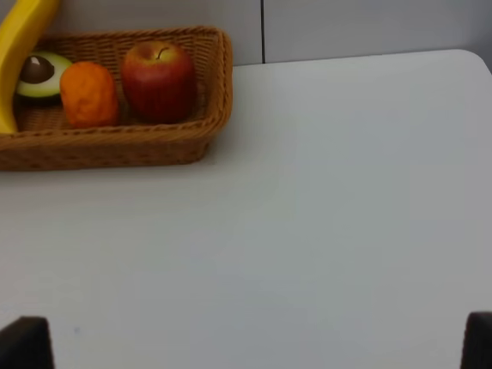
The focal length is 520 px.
Euclidean distance to the light woven basket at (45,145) from fingertips - 431 millimetres
